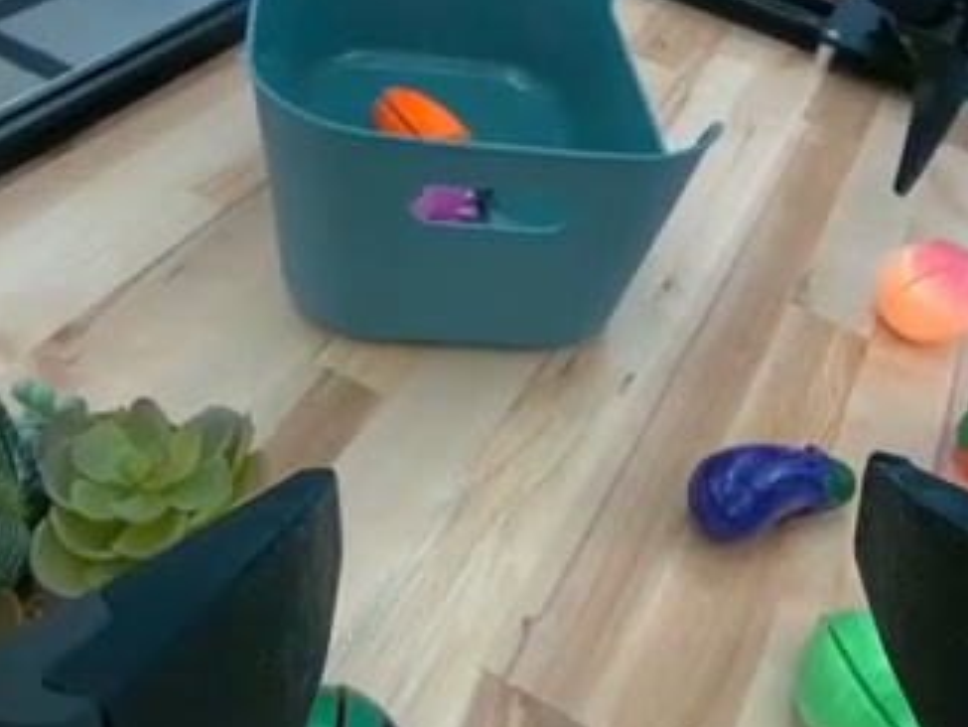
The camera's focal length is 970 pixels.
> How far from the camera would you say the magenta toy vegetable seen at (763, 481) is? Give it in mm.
373
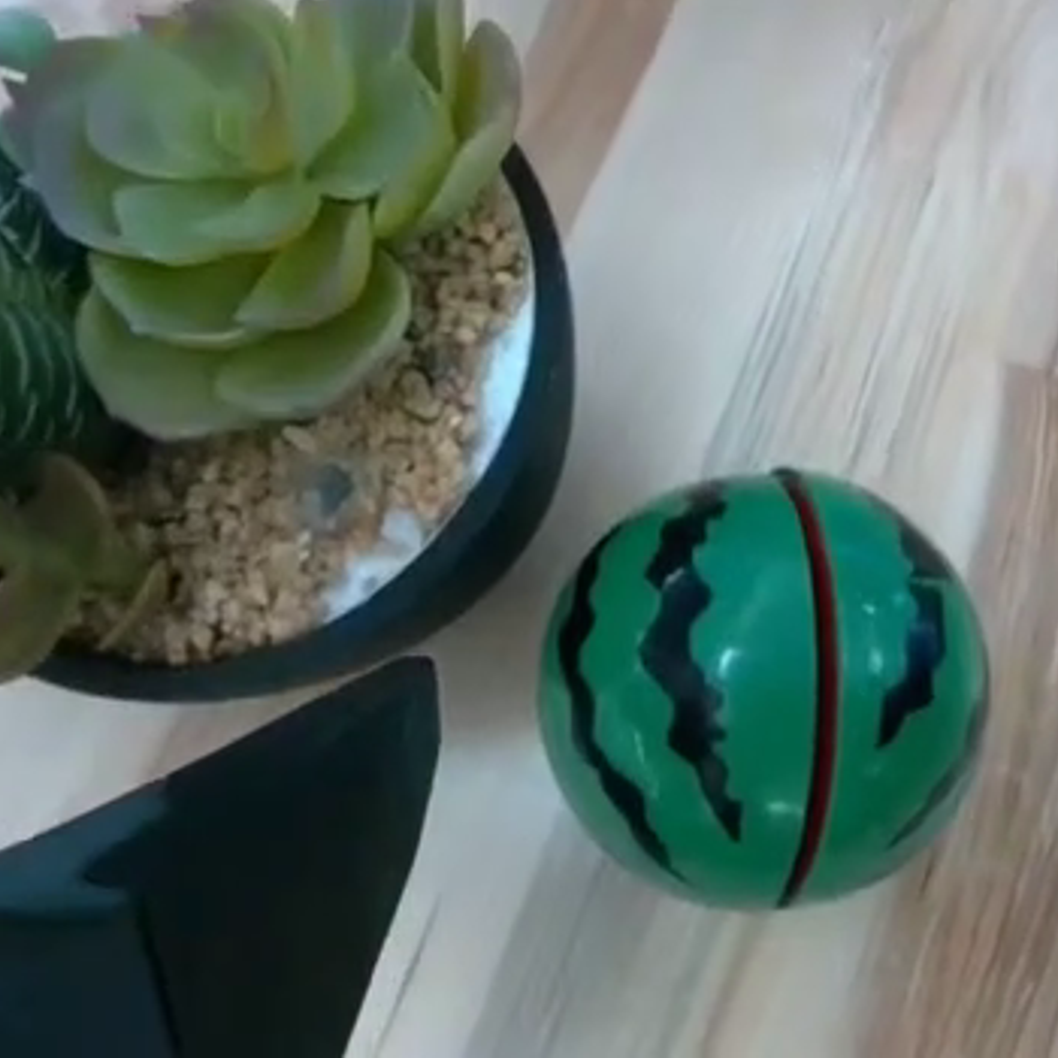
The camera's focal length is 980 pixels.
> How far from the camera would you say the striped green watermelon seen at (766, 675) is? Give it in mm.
115
